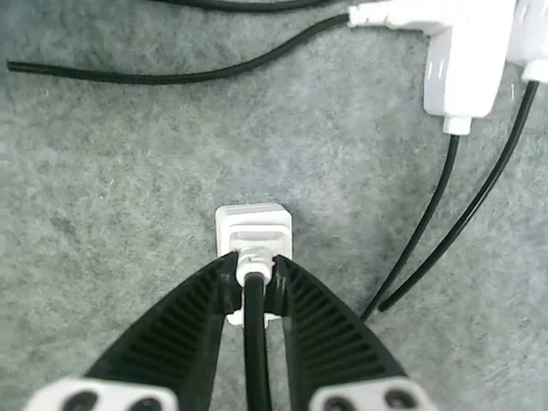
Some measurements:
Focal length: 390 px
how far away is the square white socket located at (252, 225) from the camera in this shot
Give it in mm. The depth is 150 mm.
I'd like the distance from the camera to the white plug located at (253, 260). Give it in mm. I'd say 123 mm.
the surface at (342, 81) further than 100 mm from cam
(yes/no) Yes
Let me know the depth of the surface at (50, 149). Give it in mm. 148 mm, roughly.
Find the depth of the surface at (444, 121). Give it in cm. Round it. Around 16 cm.
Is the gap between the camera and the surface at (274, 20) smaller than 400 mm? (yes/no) Yes
